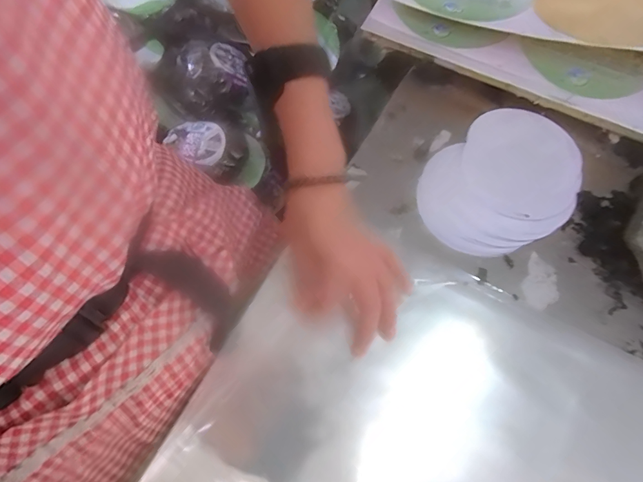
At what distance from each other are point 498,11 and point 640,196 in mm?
249

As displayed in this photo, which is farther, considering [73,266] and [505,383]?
[505,383]

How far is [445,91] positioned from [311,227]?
296 millimetres

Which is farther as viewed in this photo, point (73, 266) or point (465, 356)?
point (465, 356)

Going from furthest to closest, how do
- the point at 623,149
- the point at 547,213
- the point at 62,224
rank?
the point at 623,149
the point at 547,213
the point at 62,224

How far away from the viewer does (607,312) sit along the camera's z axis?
1.266 ft

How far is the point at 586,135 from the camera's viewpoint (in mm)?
465

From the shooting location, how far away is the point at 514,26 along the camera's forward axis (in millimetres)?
433

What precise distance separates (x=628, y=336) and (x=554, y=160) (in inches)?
7.40

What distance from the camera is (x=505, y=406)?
0.366 meters

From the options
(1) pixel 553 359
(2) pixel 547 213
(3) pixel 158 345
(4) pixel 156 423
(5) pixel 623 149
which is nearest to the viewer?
(3) pixel 158 345

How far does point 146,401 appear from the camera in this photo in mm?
299

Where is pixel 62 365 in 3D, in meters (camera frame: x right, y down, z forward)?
(-0.166, 0.079, 0.265)

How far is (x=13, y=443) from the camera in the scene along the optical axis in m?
0.256

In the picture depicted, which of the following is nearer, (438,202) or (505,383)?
(505,383)

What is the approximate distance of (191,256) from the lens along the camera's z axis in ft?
1.031

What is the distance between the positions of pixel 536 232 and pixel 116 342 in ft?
1.268

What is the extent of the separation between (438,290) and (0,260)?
338 mm

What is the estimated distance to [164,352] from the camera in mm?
293

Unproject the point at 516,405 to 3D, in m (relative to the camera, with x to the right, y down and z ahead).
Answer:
(0.170, 0.143, 0.364)

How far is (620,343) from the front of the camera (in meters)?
0.373

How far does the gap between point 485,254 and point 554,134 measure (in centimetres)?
17.7

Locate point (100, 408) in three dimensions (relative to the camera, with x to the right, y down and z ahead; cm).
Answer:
(-14.7, 11.2, 27.6)
